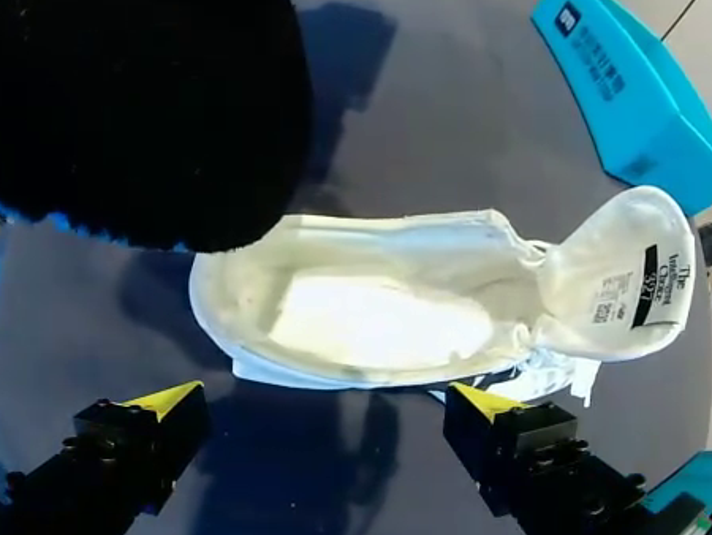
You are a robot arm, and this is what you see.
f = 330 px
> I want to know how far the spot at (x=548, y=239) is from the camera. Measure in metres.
0.271
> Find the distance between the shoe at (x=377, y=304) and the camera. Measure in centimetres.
21.1
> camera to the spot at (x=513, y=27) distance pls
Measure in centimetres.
39.3
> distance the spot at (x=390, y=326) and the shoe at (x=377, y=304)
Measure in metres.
0.016
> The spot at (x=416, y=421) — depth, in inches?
8.2
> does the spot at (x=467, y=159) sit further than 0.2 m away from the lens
Yes.
